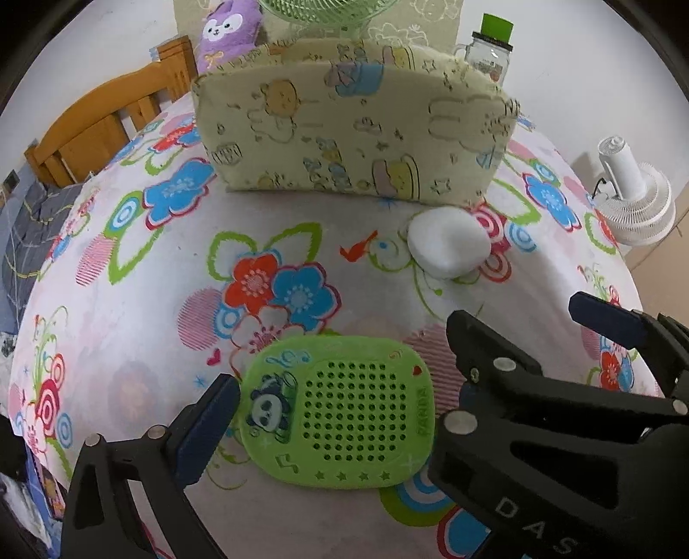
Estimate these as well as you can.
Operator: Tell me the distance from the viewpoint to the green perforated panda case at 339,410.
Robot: 11.2 cm
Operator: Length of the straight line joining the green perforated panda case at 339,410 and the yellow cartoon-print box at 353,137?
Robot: 14.7 cm
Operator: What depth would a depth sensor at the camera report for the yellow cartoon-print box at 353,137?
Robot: 13.5 cm
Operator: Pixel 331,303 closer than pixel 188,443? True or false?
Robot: False
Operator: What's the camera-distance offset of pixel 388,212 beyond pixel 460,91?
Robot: 8.1 cm
